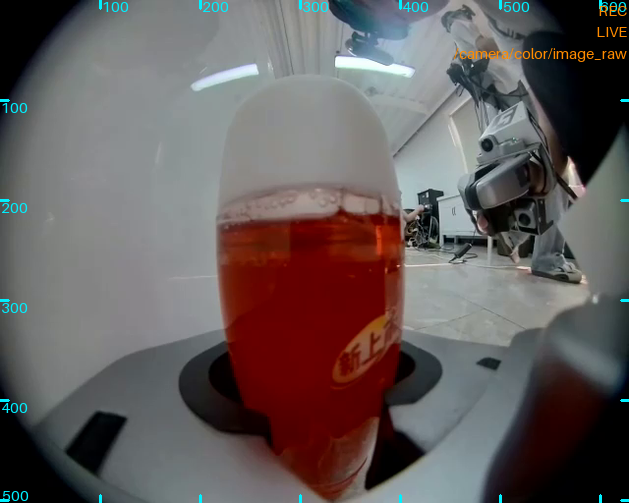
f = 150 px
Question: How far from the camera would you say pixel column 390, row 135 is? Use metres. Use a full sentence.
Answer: Pixel column 390, row 135 sits 3.19 m from the camera.

